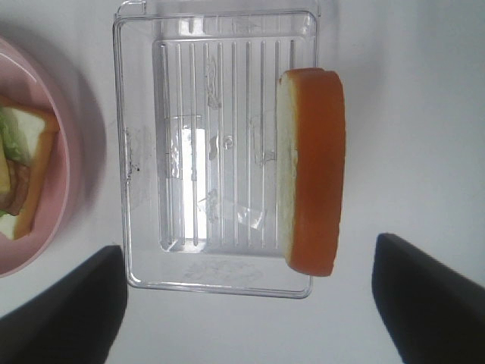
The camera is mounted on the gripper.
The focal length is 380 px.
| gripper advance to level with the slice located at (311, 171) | 0.045 m |
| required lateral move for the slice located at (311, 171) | Right |
